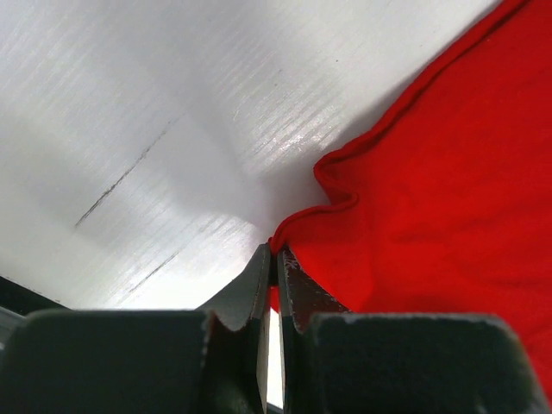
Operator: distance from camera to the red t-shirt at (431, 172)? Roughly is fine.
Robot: 16cm
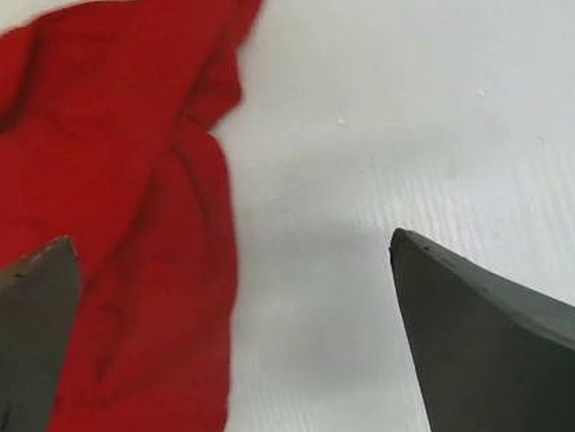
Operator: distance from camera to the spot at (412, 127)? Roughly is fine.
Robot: 27cm
